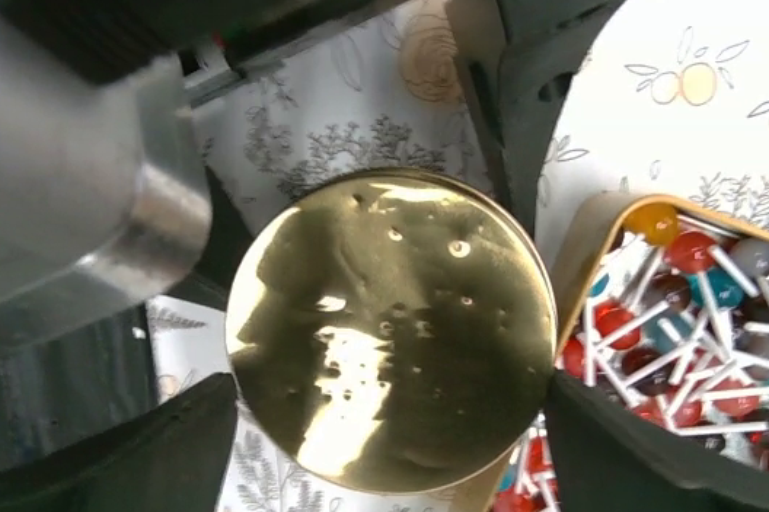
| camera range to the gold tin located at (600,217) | 16.0 centimeters |
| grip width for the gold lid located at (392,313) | 8.1 centimeters |
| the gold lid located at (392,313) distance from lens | 13.8 centimeters |
